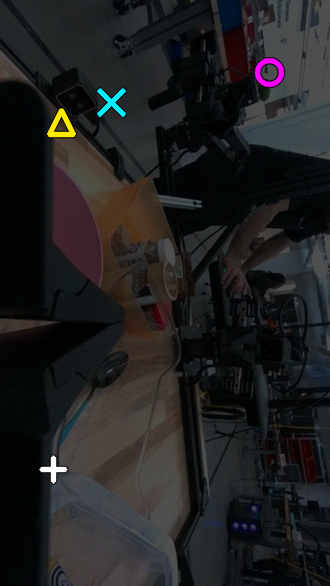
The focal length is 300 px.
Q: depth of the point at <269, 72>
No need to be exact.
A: 4.52 m
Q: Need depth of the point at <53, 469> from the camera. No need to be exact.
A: 0.32 m
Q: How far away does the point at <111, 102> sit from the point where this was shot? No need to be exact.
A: 2.72 m
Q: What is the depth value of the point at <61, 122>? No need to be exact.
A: 0.42 m
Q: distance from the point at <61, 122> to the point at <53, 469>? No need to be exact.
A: 0.45 m
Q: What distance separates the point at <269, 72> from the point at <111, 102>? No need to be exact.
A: 3.21 m
